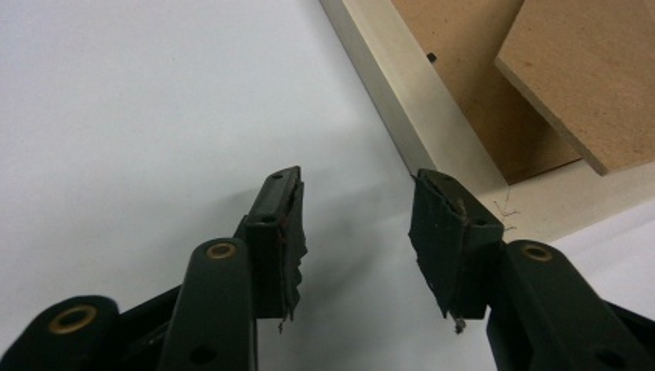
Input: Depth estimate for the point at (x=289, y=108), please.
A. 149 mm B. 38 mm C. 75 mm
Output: A
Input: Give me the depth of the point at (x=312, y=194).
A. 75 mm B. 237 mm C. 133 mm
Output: C
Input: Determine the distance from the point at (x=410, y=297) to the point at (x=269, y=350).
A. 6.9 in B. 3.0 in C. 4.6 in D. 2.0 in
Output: D
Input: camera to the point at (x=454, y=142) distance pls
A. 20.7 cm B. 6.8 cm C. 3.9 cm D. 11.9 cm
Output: D
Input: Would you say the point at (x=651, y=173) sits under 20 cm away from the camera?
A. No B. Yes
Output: B
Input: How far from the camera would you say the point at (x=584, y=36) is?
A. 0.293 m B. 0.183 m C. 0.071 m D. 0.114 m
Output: D
